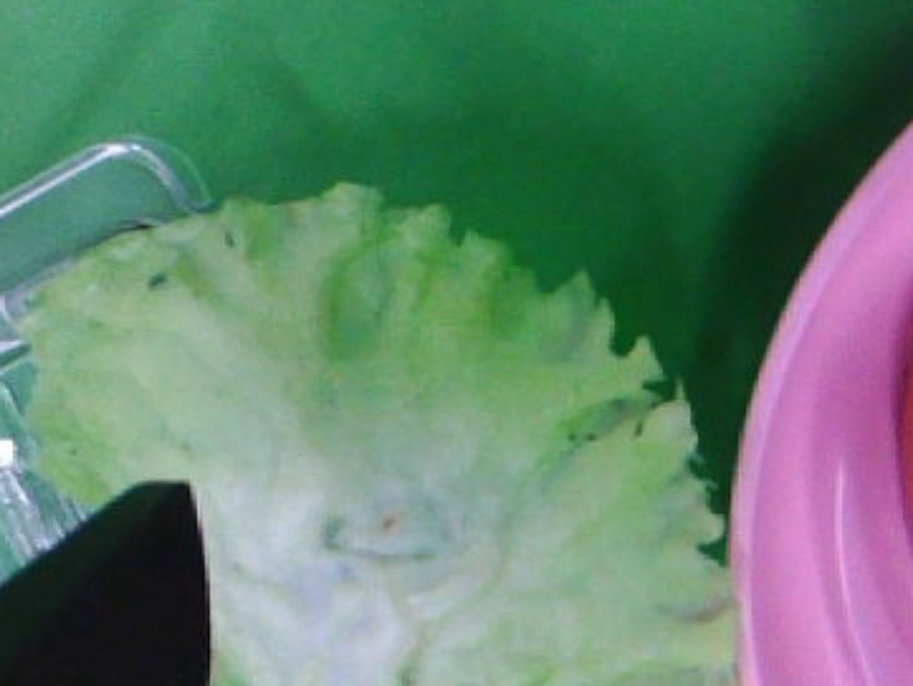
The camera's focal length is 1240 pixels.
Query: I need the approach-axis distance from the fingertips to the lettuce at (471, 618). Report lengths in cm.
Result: Counting only the direction the gripper points, the lettuce is ahead of the jaw tips by 4 cm.
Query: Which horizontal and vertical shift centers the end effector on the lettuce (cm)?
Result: The alignment correction needed for the lettuce in the end effector's frame is 1 cm left and 4 cm down.
